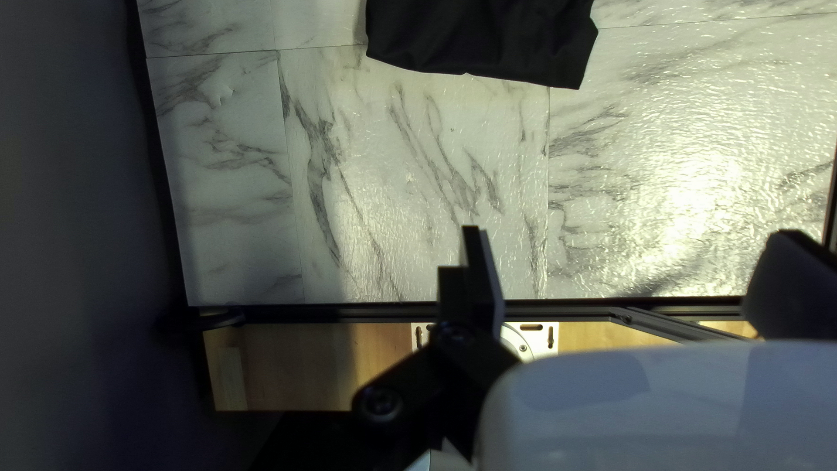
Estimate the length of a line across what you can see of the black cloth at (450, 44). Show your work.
Physical span ≈ 23.2 cm
Endpoints: (368, 44), (593, 44)
Span in the image = 593 − 368 = 225 px
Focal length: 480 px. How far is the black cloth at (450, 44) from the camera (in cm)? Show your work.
Distance from the camera = focal length × physical span / span in the image = 480 × 23.2 / 225 = 49.5 cm
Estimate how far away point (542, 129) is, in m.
0.543
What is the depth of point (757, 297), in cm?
14.3
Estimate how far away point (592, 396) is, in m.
0.074
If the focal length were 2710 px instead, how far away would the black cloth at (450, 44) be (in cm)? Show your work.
Distance from the camera = focal length × physical span / span in the image = 2710 × 23.2 / 225 = 279.4 cm
